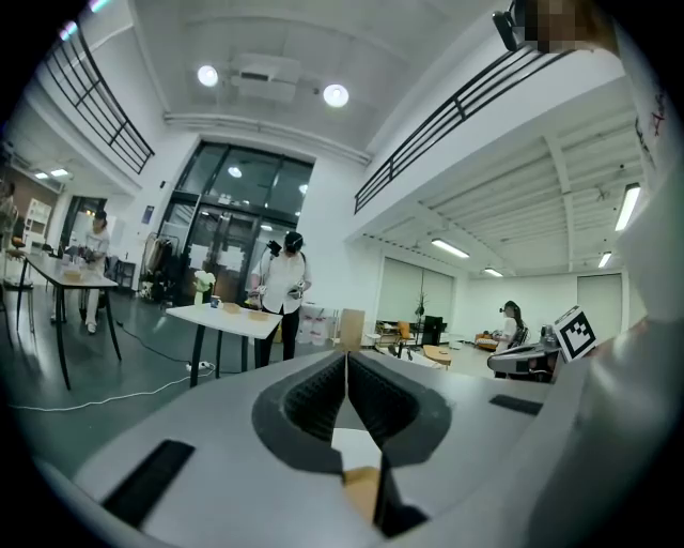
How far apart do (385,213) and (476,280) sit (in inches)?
211.47

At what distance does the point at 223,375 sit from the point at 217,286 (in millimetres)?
2523

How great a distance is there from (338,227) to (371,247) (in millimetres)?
1014

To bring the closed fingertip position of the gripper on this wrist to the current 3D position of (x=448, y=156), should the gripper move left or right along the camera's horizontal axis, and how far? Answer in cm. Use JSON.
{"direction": "right", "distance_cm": 103.1}

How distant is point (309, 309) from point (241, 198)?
313.8cm

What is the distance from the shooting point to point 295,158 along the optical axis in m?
3.860

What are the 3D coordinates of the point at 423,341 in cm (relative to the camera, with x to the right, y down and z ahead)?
(239.1, 213.3, 438.7)

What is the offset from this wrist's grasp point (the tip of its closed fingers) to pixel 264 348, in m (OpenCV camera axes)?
(-0.858, 0.759, 1.401)

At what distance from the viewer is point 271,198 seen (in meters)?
3.621

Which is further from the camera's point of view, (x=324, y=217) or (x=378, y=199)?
(x=324, y=217)

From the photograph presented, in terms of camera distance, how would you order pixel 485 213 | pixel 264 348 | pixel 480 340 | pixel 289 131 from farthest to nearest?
pixel 480 340
pixel 289 131
pixel 485 213
pixel 264 348

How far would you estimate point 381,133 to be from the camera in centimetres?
315.5

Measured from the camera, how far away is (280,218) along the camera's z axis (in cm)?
355.6

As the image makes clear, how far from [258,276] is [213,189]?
3.560 metres

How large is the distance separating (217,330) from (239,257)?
5.424 feet

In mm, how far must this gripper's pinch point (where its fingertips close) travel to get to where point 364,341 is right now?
4154

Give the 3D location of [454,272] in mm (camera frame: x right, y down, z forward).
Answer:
(4100, 26, 5352)

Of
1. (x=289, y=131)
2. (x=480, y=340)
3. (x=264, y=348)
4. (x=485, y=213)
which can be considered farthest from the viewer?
(x=480, y=340)

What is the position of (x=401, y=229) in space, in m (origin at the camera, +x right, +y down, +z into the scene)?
(1.226, -0.917, 3.341)

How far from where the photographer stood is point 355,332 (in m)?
3.765

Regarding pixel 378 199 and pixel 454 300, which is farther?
pixel 454 300

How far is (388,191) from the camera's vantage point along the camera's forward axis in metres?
2.275

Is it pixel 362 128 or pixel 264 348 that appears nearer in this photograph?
pixel 264 348

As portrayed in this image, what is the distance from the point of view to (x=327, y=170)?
3874mm

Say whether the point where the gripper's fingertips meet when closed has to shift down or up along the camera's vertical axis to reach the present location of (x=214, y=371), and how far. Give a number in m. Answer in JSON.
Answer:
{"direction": "down", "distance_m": 0.961}

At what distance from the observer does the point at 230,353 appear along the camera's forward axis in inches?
67.11

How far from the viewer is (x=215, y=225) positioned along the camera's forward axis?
3057 mm
